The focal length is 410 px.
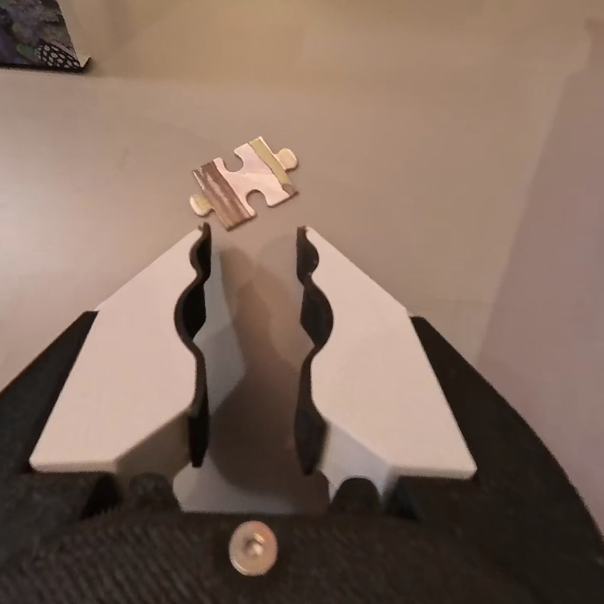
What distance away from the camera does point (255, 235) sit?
6.36 inches

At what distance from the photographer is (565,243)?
0.558 ft

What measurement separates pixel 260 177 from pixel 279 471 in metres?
0.112

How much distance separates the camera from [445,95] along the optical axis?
0.182m

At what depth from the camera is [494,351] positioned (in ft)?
0.520

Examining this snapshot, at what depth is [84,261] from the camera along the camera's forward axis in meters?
0.153

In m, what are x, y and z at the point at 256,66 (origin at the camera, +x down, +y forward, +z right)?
(-0.111, 0.179, -0.022)

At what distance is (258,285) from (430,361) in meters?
0.085

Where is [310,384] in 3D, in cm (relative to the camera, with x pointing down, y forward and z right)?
(1.5, 7.9, 0.1)

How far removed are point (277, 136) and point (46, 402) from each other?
0.141 m

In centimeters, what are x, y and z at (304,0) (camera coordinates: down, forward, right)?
(-15.0, 19.0, 0.0)

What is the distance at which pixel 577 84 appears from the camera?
188 millimetres

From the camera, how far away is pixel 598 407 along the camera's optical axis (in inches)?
6.17

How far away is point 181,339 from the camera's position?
8.5cm

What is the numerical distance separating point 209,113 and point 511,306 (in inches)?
5.78

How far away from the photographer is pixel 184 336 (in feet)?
0.292

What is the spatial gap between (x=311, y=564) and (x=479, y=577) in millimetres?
19
